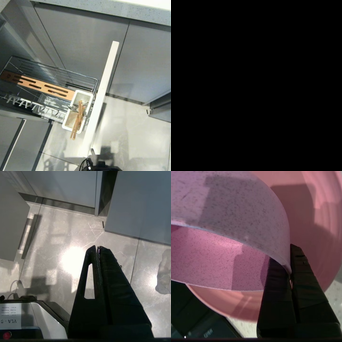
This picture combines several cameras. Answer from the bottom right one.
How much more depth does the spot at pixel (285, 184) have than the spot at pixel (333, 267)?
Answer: 25 millimeters
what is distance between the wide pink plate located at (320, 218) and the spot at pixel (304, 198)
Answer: 26 millimeters
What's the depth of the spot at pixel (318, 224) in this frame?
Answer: 149 millimeters
